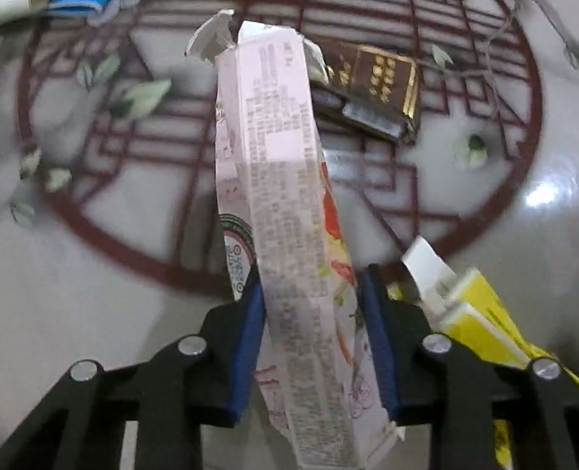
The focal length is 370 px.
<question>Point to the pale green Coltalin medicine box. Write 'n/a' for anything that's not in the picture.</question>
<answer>n/a</answer>
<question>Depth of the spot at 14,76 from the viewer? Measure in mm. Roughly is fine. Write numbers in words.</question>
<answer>Two hundred seventeen millimetres</answer>
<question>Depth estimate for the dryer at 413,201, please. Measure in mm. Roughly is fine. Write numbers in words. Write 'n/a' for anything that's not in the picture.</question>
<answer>n/a</answer>
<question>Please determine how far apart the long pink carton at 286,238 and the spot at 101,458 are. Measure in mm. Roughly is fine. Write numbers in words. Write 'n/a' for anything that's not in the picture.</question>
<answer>Seventy-seven millimetres</answer>
